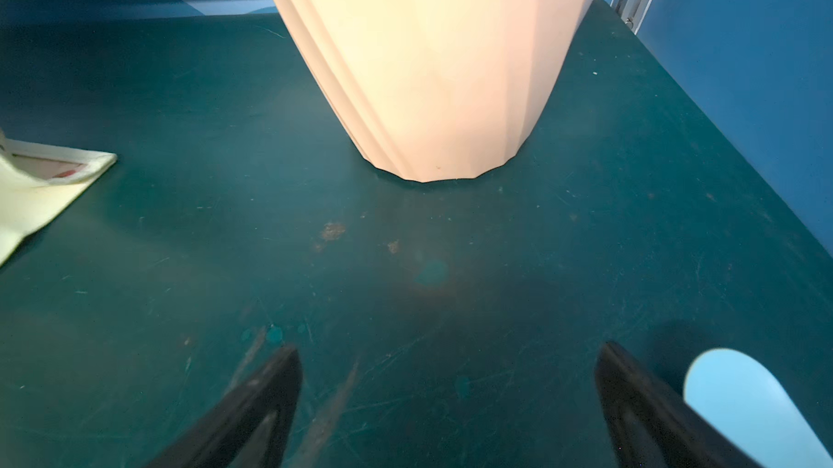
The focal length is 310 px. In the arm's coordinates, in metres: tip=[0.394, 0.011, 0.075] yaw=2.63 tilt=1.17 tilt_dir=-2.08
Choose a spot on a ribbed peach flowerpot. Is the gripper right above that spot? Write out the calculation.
Ribbed peach flowerpot: at (429, 47)
Spot straight below the gripper: (442, 401)
Gap right in the picture: about -0.007 m
Gap up in the picture: about 0.106 m
Picture right, in the arm's axes = (cos(yaw), sin(yaw)) = (cos(2.63), sin(2.63)) = (-0.872, 0.490)
Picture up, in the arm's axes = (-sin(yaw), cos(yaw)) = (-0.490, -0.872)
Move = gap right * picture right + gap up * picture up = -0.007 * (-0.872, 0.490) + 0.106 * (-0.490, -0.872) = (-0.046, -0.096) m
Target = tip + move = (0.394, 0.011) + (-0.046, -0.096) = (0.348, -0.085) m
Distance to move = sqrt((-0.046)^2 + (-0.096)^2) = 0.106 m
Lined up (within 0.02 m)? 0.106 >= 0.02, so no
